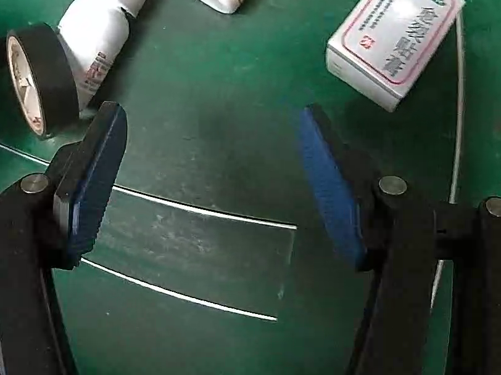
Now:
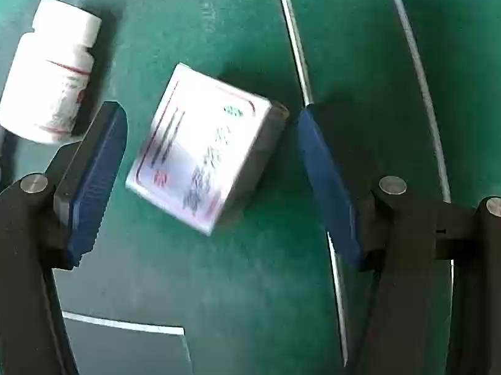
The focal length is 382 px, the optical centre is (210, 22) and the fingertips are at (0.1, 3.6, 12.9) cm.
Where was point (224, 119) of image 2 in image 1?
[430, 3]
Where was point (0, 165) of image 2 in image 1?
[131, 24]
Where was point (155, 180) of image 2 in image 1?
[361, 43]
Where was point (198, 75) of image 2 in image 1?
out of view
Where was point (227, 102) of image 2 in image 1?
out of view
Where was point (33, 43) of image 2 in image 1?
out of view
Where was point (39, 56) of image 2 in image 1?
out of view
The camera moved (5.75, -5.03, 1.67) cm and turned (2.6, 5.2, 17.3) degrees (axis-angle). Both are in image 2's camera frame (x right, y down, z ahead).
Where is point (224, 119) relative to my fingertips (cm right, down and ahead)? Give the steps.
In image 1: (430, 3)
Lens distortion: too large to triangulate
Depth ≈ 10.9 cm
Right of the camera = (x − centre x) × depth ÷ focal length = (224 − 210) × 10.9 ÷ 382 = 0.4 cm
Down from the camera = (y − centre y) × depth ÷ focal length = (119 − 22) × 10.9 ÷ 382 = 2.8 cm
Offset = (right, down, depth) − fingertips = (0.4, 2.8, 10.9) − (0.1, 3.6, 12.9) = (0.3, -0.8, -2.0) cm
Is that point where the fingertips would close? maybe
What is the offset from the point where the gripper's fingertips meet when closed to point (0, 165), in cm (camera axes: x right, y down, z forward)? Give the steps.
In image 1: (131, 24)
Lens distortion: too large to triangulate
Depth ≈ 17.7 cm
Right of the camera ≈ -11.6 cm
Down from the camera ≈ 7.9 cm
Offset = (right, down, depth) − fingertips = (-11.6, 7.9, 17.7) − (0.1, 3.6, 12.9) = (-11.7, 4.3, 4.8) cm
Is that point where the fingertips would close? no
